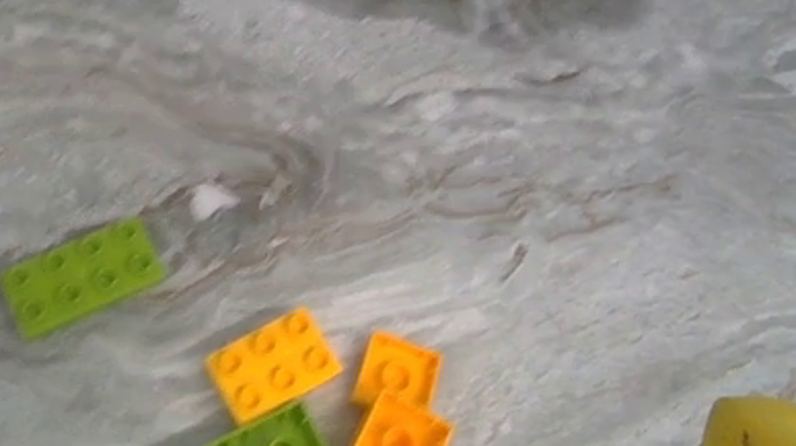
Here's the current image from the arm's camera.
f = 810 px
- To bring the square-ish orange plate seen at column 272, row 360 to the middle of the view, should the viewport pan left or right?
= left
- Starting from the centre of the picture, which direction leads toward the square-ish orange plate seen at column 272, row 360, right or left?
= left
